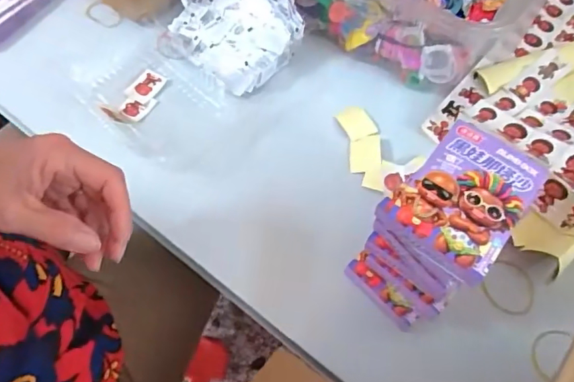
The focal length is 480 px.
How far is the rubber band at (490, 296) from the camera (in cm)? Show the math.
Opposite edges: (481, 288), (535, 288)
True size ≈ 4.5 cm
Size in the image = 535 − 481 = 54 px
Depth = focal length × true size / size in the image = 480 × 4.5 / 54 = 40.0 cm
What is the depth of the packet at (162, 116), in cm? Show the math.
Opposite edges: (116, 61), (205, 151)
True size ≈ 13.4 cm
Size in the image = √((205 − 116)² + (151 − 61)²) = 127 px
Depth = focal length × true size / size in the image = 480 × 13.4 / 127 = 50.6 cm
